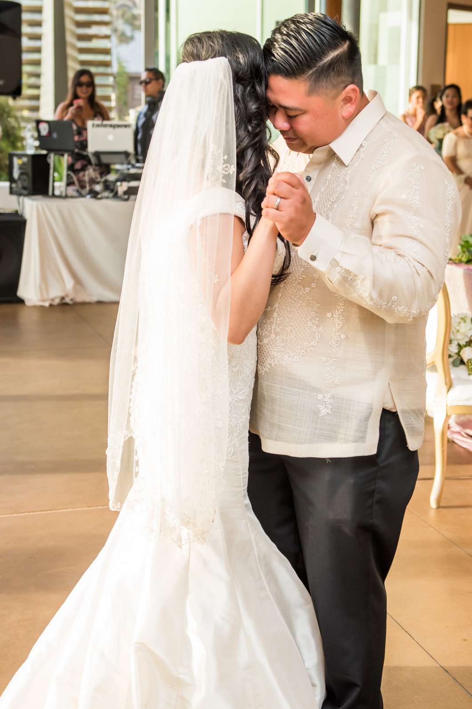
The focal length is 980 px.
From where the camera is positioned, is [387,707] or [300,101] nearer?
[300,101]

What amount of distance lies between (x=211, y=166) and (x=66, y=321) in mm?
5286

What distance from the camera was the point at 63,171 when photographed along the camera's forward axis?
7.91 m

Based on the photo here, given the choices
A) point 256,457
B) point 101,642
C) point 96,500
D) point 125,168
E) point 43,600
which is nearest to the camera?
point 101,642

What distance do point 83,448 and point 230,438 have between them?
7.96 feet

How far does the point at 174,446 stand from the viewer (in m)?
1.84

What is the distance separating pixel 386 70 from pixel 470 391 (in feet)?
26.1

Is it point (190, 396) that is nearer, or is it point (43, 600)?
point (190, 396)

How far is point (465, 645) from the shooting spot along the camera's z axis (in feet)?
8.71

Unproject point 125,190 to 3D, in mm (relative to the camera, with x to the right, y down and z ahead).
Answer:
(-878, -1298, 7785)

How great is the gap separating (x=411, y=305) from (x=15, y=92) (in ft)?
22.0

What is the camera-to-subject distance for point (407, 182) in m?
1.84

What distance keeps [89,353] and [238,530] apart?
4.14 metres

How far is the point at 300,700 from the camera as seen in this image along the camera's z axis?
6.22ft

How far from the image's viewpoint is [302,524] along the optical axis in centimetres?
208

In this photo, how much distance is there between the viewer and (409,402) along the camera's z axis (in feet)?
6.51

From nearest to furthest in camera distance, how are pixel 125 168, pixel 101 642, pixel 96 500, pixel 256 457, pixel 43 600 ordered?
1. pixel 101 642
2. pixel 256 457
3. pixel 43 600
4. pixel 96 500
5. pixel 125 168

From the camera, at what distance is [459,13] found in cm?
1130

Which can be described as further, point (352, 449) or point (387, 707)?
point (387, 707)

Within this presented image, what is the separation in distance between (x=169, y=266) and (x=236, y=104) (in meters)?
0.33

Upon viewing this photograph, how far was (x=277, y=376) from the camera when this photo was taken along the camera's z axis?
1.99 meters

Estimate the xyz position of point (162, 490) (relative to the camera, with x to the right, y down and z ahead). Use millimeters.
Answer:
(-138, 254, 1852)

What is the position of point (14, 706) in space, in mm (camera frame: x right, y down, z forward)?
(-426, 675, 1917)
